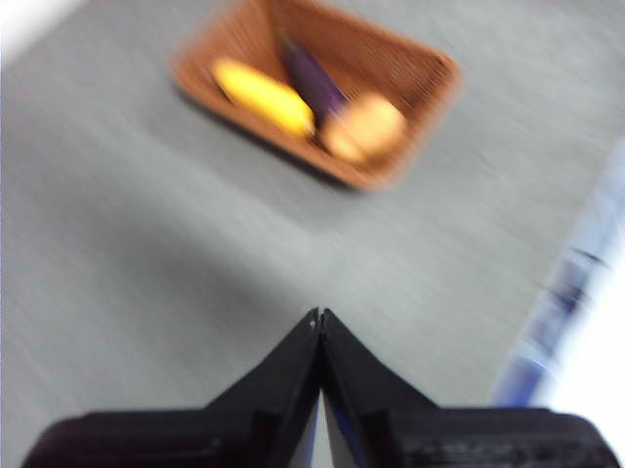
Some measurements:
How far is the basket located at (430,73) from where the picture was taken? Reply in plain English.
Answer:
I'd say 52 cm.
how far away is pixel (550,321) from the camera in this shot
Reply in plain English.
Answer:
Depth: 43 cm.
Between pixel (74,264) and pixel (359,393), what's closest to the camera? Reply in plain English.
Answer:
It looks like pixel (359,393) is nearer.
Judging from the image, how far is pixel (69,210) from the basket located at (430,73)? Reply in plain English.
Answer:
They're about 45 cm apart.
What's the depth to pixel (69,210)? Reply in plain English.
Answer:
Somewhere near 53 cm.
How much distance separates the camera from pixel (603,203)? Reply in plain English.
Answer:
Roughly 48 cm.
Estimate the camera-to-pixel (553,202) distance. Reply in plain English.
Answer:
48 cm or so.
